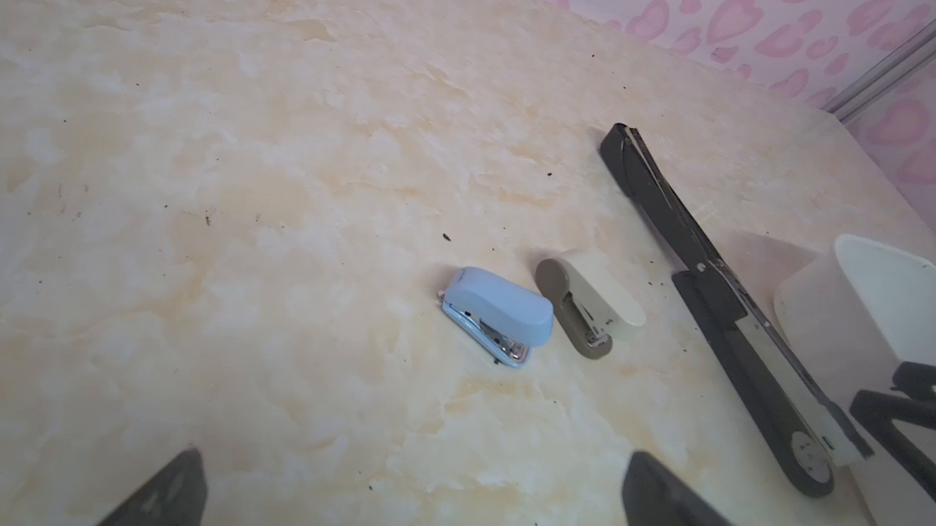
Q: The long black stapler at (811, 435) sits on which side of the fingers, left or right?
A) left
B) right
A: B
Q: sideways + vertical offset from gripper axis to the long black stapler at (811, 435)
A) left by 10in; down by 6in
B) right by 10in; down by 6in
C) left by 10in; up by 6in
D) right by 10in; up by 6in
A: B
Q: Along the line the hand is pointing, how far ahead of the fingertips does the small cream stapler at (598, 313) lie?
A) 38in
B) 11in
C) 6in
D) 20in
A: C
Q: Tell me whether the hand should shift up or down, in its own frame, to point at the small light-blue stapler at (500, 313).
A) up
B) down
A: B
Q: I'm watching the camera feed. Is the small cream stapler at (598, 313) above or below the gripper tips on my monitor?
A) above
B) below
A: A
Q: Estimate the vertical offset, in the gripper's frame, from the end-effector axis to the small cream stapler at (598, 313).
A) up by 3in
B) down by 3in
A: B
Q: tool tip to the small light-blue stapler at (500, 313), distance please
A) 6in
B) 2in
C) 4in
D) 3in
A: A
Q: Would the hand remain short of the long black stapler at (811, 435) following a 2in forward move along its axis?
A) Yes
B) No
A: A
